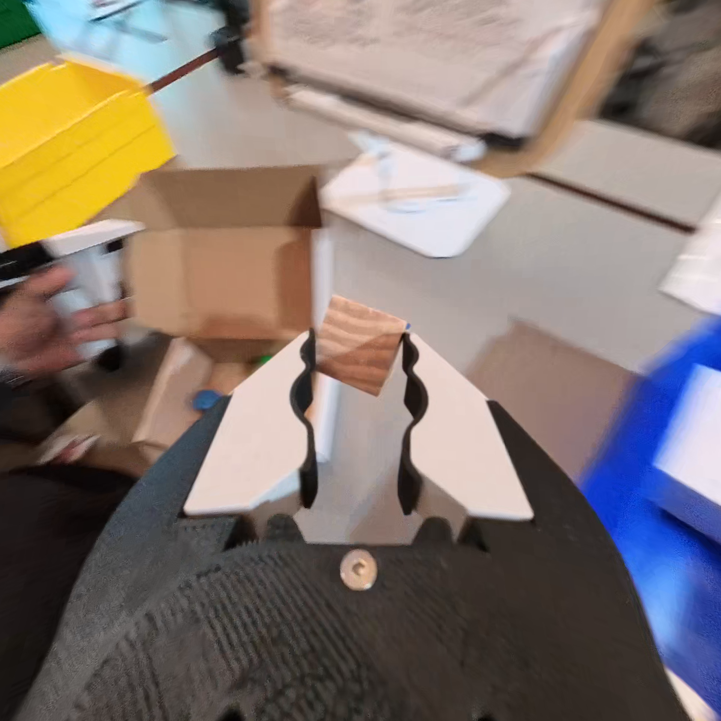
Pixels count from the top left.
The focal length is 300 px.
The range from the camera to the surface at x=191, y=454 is 7.4 cm.
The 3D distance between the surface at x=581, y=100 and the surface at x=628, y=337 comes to 23.3 cm.
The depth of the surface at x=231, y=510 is 6.2 cm.
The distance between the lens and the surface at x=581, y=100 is 21.2 cm.
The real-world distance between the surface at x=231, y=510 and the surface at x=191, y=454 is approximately 2.0 cm.
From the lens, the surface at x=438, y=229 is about 40.4 cm away.
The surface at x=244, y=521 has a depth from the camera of 6.2 cm.
